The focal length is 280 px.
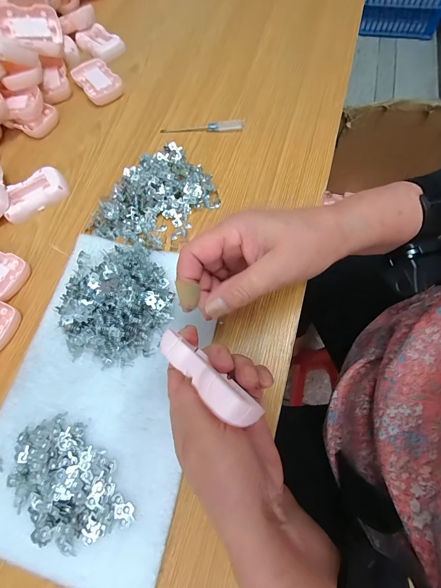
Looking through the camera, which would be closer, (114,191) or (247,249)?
(247,249)

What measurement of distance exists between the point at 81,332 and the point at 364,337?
0.348 m

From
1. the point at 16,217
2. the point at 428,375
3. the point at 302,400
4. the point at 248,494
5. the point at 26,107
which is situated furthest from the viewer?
the point at 302,400

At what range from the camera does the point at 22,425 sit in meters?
0.270

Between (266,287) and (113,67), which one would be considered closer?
(266,287)

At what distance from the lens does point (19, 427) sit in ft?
0.884

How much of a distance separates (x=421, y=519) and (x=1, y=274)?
47.1 cm

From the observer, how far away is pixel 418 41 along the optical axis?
1543 millimetres

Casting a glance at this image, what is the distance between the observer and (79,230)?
354 mm

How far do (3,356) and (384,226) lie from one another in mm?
390

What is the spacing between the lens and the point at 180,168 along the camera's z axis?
0.367m

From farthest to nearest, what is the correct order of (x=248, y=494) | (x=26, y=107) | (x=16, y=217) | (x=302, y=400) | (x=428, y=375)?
1. (x=302, y=400)
2. (x=26, y=107)
3. (x=16, y=217)
4. (x=428, y=375)
5. (x=248, y=494)

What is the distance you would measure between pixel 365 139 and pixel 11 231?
989 mm

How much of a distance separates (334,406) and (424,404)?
0.366 feet

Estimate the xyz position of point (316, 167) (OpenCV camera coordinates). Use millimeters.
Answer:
(126, -166, 369)

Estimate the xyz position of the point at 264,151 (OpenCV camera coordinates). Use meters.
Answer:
(0.061, -0.197, 0.388)

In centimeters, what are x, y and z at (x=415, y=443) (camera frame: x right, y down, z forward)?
(16.3, 12.4, 23.4)

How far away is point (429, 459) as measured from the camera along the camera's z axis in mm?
222

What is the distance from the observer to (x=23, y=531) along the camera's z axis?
0.239m

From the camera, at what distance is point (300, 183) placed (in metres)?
0.359

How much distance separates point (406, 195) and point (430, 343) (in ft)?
0.435

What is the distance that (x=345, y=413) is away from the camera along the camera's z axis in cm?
33.3

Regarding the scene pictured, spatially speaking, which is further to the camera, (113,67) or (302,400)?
(302,400)
